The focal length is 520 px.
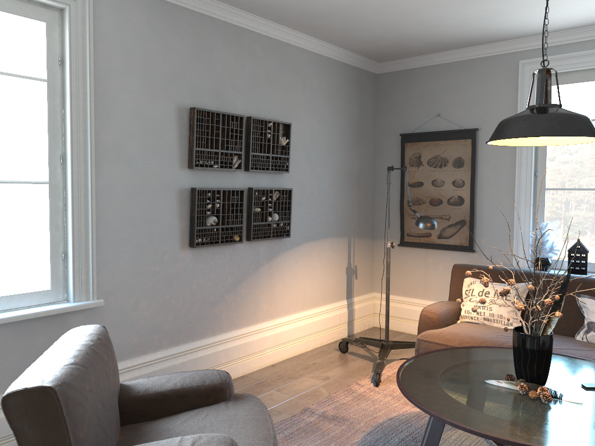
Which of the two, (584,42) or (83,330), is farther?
(584,42)

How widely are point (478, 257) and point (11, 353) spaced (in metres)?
3.79

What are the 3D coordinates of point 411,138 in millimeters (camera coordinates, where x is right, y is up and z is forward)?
(1123, 803, 5093)

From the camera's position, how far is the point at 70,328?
2.94m

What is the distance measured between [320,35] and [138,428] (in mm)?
3350

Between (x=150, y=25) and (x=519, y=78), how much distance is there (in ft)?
10.1

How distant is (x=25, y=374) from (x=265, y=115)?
9.16 ft

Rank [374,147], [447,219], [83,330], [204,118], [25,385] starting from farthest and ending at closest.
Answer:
[374,147] > [447,219] > [204,118] > [83,330] > [25,385]

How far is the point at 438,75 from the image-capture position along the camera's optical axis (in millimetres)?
4940

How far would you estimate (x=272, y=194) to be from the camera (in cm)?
411

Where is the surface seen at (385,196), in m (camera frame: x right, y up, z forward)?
(0.92, 0.24, 5.36)

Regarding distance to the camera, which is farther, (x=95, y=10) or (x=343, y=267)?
(x=343, y=267)

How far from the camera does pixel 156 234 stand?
3.36 meters

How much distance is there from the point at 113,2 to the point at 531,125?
2434mm

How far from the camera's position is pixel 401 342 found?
4.25m

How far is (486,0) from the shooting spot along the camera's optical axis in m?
3.53

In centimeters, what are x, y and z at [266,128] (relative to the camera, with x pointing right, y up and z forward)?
(-24, 72, 402)

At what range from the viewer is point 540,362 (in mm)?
2420

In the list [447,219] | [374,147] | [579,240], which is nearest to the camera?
[579,240]

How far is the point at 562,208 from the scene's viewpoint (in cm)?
433

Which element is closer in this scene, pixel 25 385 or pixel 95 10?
pixel 25 385

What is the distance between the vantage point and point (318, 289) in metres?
4.74

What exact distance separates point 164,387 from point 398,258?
133 inches
